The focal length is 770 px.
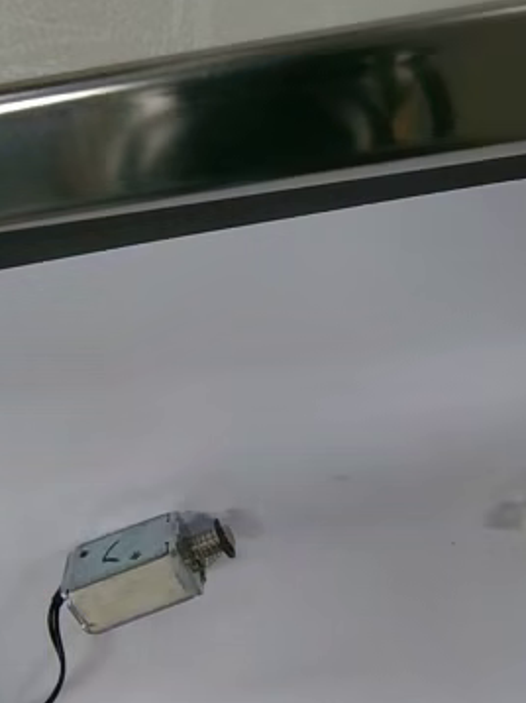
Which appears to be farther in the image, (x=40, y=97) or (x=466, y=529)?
(x=466, y=529)

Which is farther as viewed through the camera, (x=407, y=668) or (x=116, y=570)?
(x=407, y=668)

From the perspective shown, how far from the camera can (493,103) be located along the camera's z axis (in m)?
0.073

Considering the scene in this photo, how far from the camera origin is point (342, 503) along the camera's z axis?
12.7 cm

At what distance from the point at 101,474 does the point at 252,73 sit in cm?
7.3

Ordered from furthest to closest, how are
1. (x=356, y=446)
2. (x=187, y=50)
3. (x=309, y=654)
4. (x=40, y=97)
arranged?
(x=309, y=654)
(x=356, y=446)
(x=187, y=50)
(x=40, y=97)

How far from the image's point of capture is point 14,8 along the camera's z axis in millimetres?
97

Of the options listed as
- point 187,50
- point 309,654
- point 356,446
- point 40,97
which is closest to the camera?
point 40,97

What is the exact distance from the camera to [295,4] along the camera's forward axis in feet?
0.316

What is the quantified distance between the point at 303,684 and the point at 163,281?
8.7 centimetres

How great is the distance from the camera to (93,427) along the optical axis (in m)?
0.119

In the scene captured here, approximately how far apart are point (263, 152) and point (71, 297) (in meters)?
0.045

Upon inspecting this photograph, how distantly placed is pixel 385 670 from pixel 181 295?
0.086 meters

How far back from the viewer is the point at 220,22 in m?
0.097

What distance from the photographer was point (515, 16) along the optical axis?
7.0 cm

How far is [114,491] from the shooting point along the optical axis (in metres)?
0.125

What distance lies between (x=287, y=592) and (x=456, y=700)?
0.047 m

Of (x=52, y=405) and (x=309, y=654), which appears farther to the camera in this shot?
(x=309, y=654)

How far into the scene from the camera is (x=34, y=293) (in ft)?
0.357

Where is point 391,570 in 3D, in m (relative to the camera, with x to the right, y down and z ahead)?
(0.023, 0.039, 0.134)

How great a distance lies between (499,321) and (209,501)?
54mm

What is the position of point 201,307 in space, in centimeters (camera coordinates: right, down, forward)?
(-0.9, -0.6, 11.0)

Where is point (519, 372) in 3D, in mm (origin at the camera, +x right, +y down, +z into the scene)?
(39, 3, 115)
